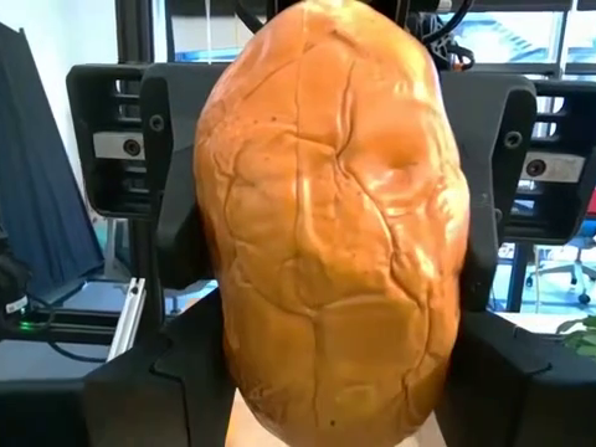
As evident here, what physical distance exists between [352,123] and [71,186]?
3270 millimetres

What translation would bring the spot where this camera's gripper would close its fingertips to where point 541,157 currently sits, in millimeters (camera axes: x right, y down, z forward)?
(74, -41, 28)

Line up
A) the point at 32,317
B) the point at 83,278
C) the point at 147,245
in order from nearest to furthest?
the point at 147,245 → the point at 32,317 → the point at 83,278

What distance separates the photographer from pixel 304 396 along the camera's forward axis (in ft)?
0.237

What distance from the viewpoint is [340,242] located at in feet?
0.214

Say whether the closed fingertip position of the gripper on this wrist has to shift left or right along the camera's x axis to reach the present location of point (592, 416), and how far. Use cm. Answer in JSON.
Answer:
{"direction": "right", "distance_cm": 2.6}

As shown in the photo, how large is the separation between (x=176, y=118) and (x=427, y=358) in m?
0.091

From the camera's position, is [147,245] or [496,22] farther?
[496,22]

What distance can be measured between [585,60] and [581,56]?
41 millimetres

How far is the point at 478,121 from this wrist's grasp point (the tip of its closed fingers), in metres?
0.063

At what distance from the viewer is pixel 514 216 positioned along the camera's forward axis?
0.153 metres

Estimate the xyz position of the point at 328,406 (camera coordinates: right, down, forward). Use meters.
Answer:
(0.005, 0.033, 0.072)

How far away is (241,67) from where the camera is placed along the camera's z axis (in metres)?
0.075

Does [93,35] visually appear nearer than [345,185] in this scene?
No

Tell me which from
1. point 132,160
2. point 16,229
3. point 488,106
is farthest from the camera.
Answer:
point 16,229

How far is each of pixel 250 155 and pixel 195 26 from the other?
3.455 meters

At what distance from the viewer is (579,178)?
0.452ft

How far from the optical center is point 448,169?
7.0 centimetres

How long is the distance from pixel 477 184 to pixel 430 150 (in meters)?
0.023

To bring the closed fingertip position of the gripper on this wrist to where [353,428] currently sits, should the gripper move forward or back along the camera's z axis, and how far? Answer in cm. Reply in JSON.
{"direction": "back", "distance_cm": 3.6}

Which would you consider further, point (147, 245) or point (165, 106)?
point (147, 245)

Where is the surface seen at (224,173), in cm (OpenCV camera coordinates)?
(-1.3, -0.9, 7.1)

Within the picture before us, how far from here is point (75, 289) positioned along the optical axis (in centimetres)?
289.9

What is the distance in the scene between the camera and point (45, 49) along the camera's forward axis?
8.873ft

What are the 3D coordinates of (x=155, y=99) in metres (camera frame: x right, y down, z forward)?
(-0.045, -0.039, 0.127)

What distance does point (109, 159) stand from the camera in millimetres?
155

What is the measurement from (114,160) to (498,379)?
146mm
